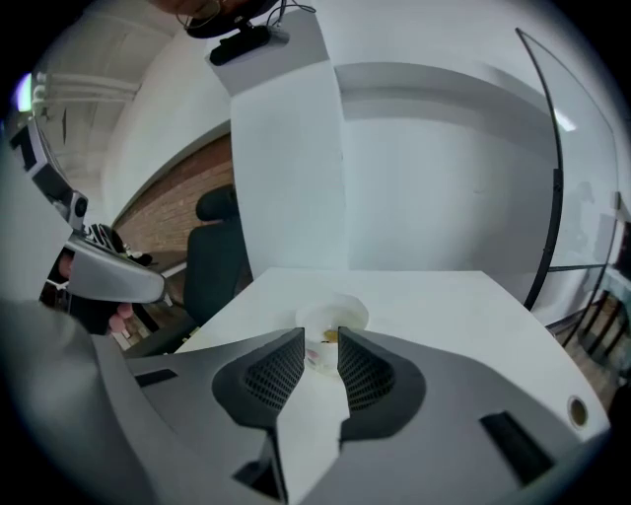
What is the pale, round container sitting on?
It is sitting on the white table.

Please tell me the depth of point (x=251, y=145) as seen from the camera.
414 mm

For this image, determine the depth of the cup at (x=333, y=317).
215 mm

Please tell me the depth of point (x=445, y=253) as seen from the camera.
522 mm

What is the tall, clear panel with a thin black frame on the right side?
It looks like a glass panel or partition.

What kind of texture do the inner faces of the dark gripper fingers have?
They have a grid-like texture of small raised bumps or holes.

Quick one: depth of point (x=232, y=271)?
581 mm

